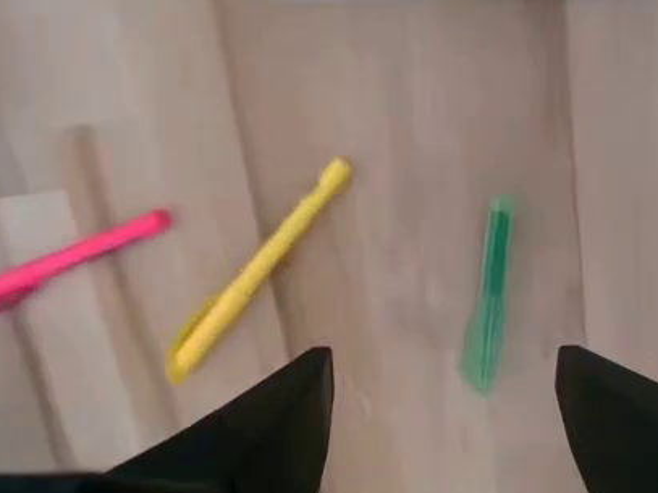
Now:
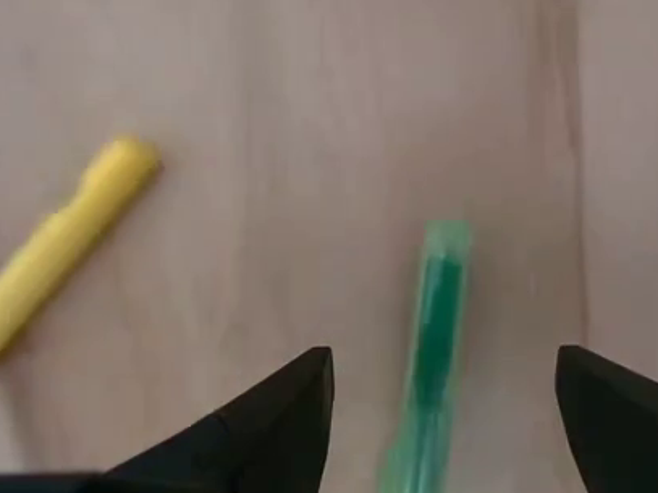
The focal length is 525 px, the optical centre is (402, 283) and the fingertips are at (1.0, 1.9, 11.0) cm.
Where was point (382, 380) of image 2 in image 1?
[468, 279]
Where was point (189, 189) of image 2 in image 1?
[369, 179]
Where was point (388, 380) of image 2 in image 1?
[471, 277]
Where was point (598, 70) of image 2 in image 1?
[583, 112]
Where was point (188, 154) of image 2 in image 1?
[368, 162]
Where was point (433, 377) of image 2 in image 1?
[496, 277]
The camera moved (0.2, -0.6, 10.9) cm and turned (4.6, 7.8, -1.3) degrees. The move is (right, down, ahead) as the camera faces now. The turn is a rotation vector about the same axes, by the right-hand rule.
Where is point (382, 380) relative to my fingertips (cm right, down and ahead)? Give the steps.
Same point in image 1: (468, 279)
Lens distortion: small
With the camera's turn undone = (468, 279) rotated by (-4.6, -7.8, 1.3) degrees = (396, 322)
Disparity in y = 322 - 380 = -58 px
Pixels from centre = 322 - 283 = 39 px
Depth = (focal length * move down - pixels from centre * move ahead) / disparity = (525 * (-0.6) - 39 * 10.9) / (-58) = (-315 - 425.1) / (-58) = -740.1 / (-58) = 12.8 cm
Right of the camera = (x - centre x) * depth / focal length = (382 - 402) * 12.8 / 525 = -0.5 cm
Down from the camera = (y - centre y) * depth / focal length = (380 - 283) * 12.8 / 525 = 2.4 cm
From the fingertips = (right, down, depth) - fingertips = (-0.5, 2.4, 12.8) - (1.0, 1.9, 11.0) = (-1.5, 0.5, 1.8) cm
Between the fingers? no
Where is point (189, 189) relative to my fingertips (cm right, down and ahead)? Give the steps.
Same point in image 1: (369, 179)
Lens distortion: small
With the camera's turn undone = (369, 179) rotated by (-4.6, -7.8, 1.3) degrees = (299, 219)
Disparity in x = 299 - 189 = 110 px
Pixels from centre = 299 - 402 = -103 px
Depth = (focal length * move right - pixels from centre * move ahead) / disparity = (525 * 0.2 - (-103) * 10.9) / 110 = (105 - (-1122.7)) / 110 = 1227.7 / 110 = 11.2 cm
Right of the camera = (x - centre x) * depth / focal length = (189 - 402) * 11.2 / 525 = -4.5 cm
Down from the camera = (y - centre y) * depth / focal length = (189 - 283) * 11.2 / 525 = -2.0 cm
From the fingertips = (right, down, depth) - fingertips = (-4.5, -2.0, 11.2) - (1.0, 1.9, 11.0) = (-5.5, -3.9, 0.2) cm
Between the fingers? no
